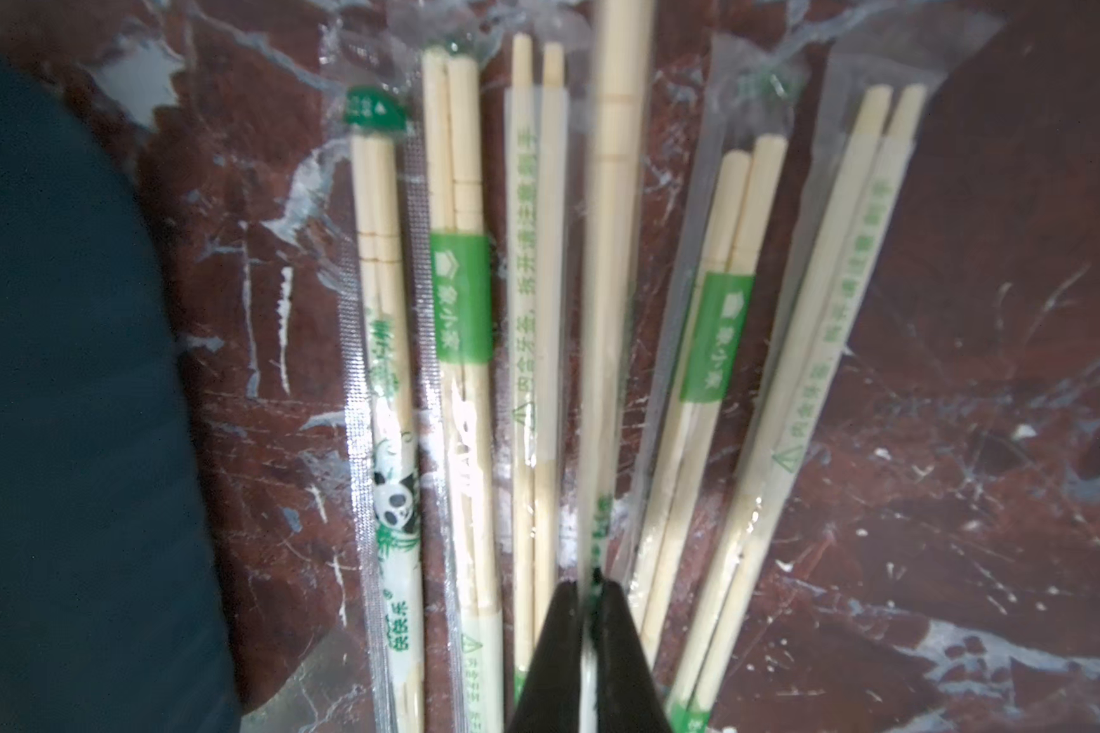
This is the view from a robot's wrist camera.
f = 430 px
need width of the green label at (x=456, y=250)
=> approximately 0.012 metres
